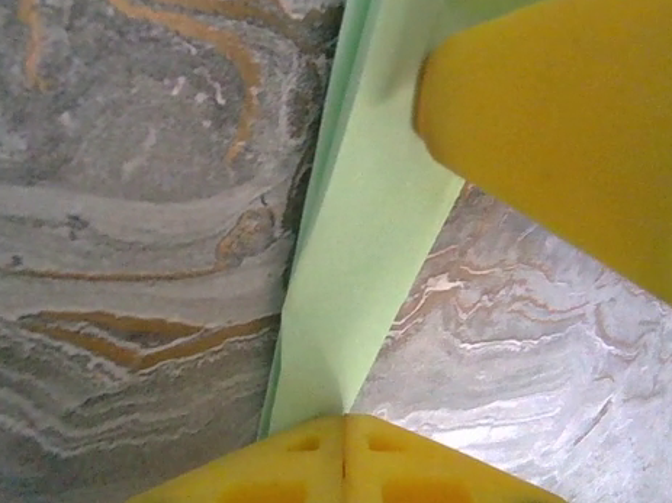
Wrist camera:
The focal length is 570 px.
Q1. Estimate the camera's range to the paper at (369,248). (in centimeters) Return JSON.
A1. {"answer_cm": 8.8}

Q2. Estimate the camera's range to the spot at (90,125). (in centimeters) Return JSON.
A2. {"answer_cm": 5.9}

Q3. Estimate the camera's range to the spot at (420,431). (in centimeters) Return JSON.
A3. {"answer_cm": 11.9}

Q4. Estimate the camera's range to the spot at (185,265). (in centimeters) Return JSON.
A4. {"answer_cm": 7.1}

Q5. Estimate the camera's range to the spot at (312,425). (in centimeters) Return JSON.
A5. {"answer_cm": 8.5}

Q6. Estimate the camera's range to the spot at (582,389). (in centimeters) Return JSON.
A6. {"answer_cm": 17.4}

